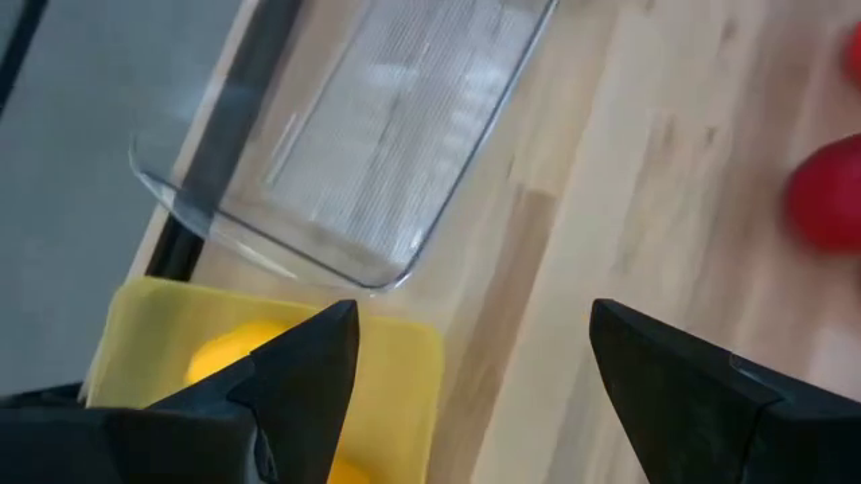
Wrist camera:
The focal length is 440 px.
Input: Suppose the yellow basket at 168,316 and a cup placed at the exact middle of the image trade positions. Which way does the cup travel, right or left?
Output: Left.
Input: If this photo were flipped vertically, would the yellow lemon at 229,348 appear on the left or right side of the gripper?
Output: Left.
